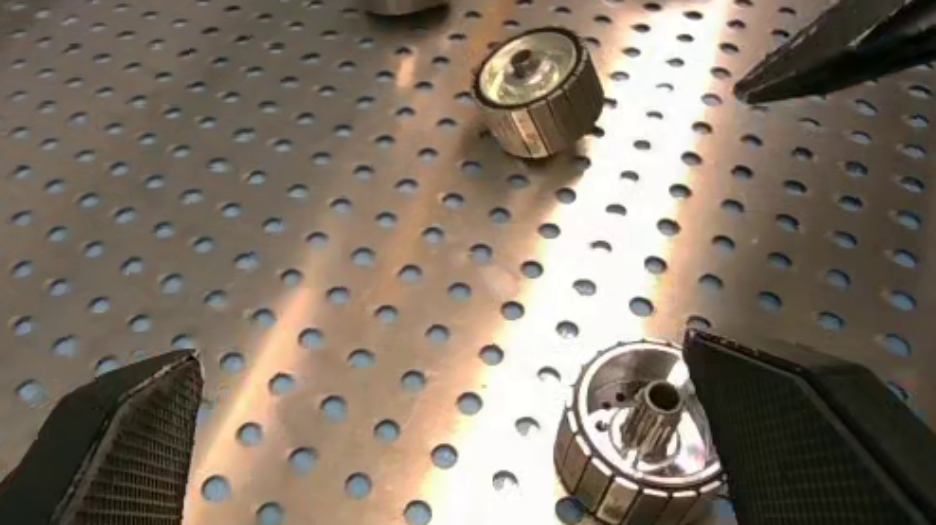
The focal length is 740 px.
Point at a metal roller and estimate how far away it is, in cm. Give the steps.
Position in the image: (537, 86)
Edge pixels: (515, 37), (563, 148)
Apparent size = √((563 − 515)² + (148 − 37)²) = 121 px
Real size ≈ 3.7 cm
Depth = focal length × real size / apparent size = 740 × 3.7 / 121 = 22.6 cm
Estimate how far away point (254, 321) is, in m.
0.196
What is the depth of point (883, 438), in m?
0.068
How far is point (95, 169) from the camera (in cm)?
23.2
